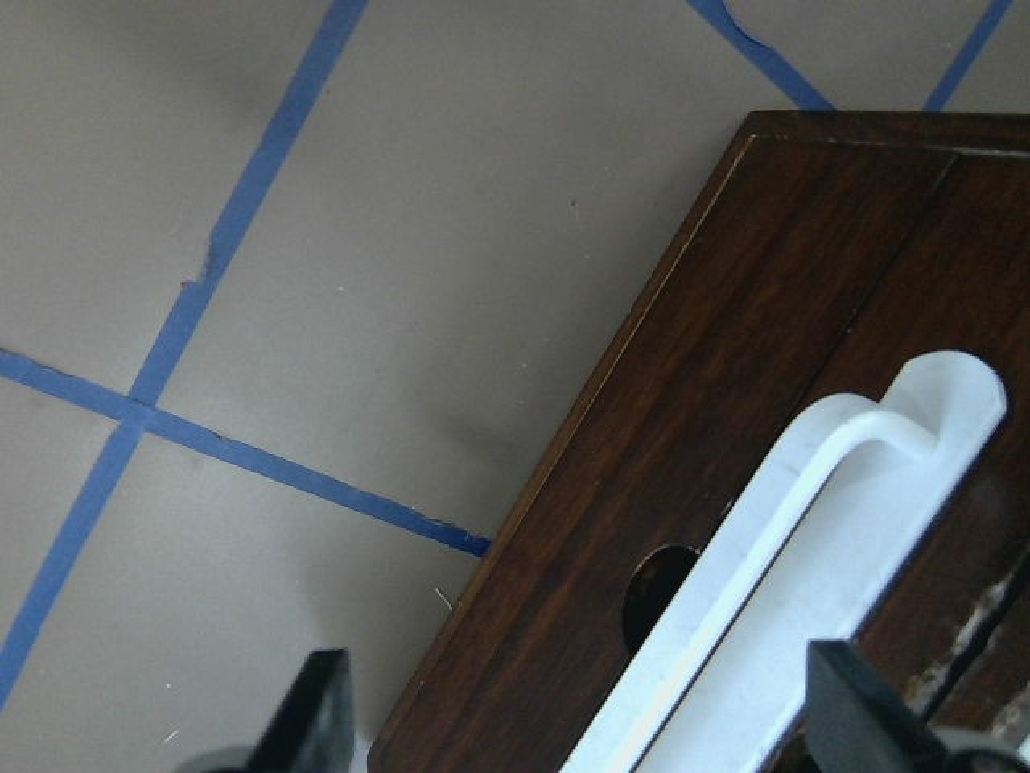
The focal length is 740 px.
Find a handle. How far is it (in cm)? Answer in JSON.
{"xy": [771, 598], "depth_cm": 19.7}
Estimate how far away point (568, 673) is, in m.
0.26
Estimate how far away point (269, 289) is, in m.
0.28
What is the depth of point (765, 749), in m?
0.18
